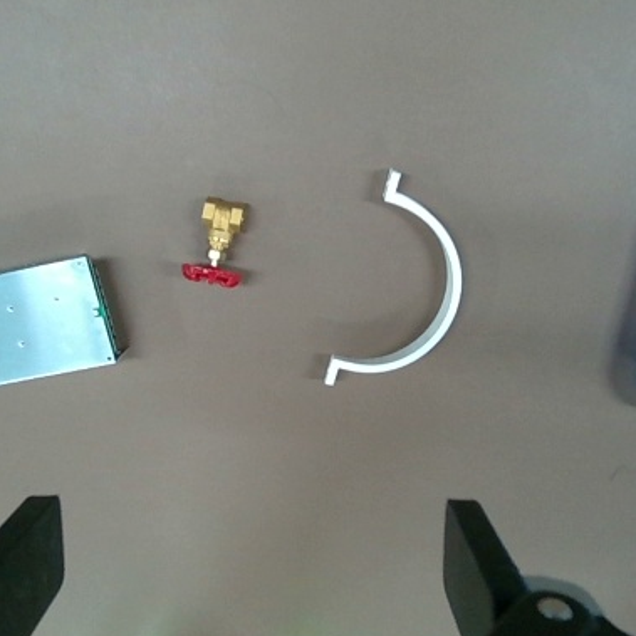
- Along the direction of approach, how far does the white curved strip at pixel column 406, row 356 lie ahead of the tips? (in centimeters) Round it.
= 41
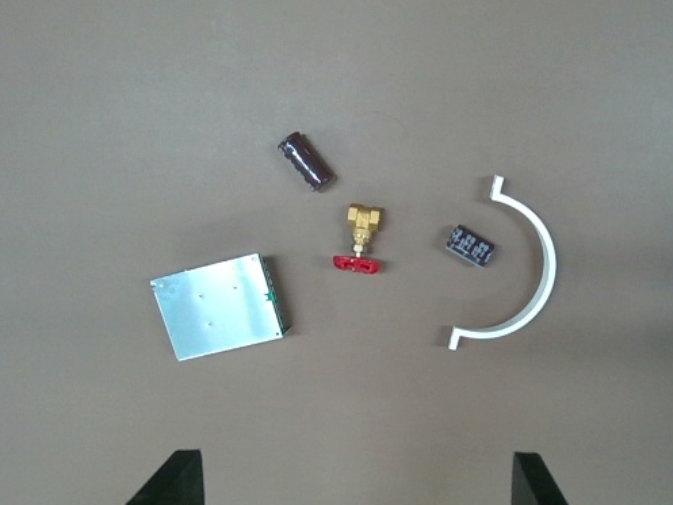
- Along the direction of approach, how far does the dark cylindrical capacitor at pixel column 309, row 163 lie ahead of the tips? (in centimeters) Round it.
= 41
